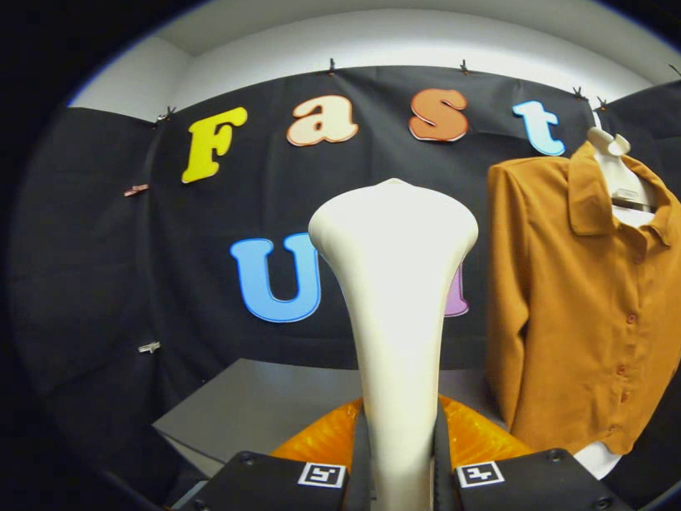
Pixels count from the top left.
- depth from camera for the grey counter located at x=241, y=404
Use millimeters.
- 362 millimeters
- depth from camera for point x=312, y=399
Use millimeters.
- 377 millimeters
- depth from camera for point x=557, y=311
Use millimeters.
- 242 millimeters
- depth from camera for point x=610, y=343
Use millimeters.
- 208 millimeters
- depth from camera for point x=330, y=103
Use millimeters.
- 822 millimeters
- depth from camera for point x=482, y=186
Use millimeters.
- 746 millimeters
